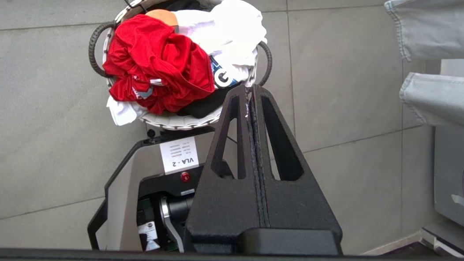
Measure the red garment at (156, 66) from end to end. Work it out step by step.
Physical size ≈ 25.7 cm
Edge pixels: (108, 50), (214, 86)
Size in the image = √((214 - 108)² + (86 - 50)²) = 112 px
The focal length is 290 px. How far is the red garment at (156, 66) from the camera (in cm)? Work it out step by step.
Distance = focal length · physical size / size in the image = 290 · 25.7 / 112 = 66.5 cm
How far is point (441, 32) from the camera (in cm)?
70.3
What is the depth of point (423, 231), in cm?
163.4
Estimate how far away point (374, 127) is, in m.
1.416
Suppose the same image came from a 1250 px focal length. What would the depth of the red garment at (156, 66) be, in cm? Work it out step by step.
Distance = focal length · physical size / size in the image = 1250 · 25.7 / 112 = 286.8 cm
